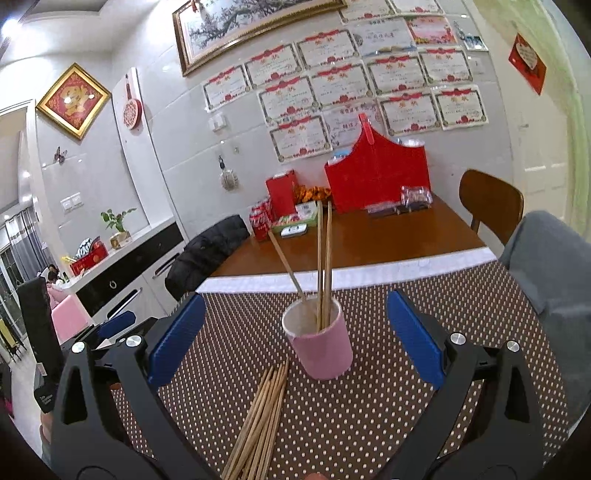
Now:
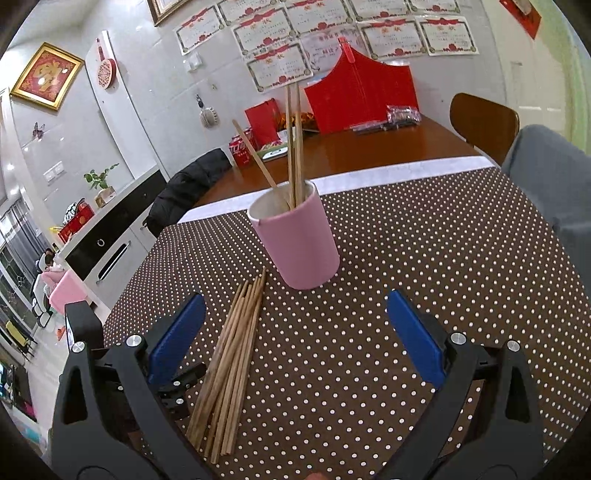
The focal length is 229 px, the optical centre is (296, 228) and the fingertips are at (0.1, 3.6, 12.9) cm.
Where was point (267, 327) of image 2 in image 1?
[290, 408]
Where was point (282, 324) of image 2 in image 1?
[304, 406]
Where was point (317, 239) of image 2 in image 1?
[337, 346]
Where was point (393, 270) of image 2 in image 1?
[396, 368]
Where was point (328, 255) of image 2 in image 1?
[344, 355]
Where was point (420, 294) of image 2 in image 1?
[421, 391]
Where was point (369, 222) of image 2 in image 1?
[379, 321]
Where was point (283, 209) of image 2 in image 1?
[311, 321]
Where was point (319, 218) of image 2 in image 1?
[342, 333]
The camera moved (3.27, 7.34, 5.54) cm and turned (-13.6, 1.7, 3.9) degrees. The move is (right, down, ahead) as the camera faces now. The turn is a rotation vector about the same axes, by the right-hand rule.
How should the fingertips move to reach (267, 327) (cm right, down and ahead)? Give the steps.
Match in image 1: (290, 408)
Lens distortion: too large to triangulate
Depth: about 24.4 cm
Right of the camera: about -3.4 cm
Down from the camera: about 11.5 cm
Offset = (right, down, depth) - fingertips = (-3.4, 11.5, 24.4) - (0.1, 3.6, 12.9) = (-3.5, 7.9, 11.5) cm
Between the fingers? no
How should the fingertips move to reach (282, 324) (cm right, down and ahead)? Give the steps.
Match in image 1: (304, 406)
Lens distortion: too large to triangulate
Depth: about 24.2 cm
Right of the camera: about -1.6 cm
Down from the camera: about 10.9 cm
Offset = (right, down, depth) - fingertips = (-1.6, 10.9, 24.2) - (0.1, 3.6, 12.9) = (-1.7, 7.3, 11.3) cm
Between the fingers? no
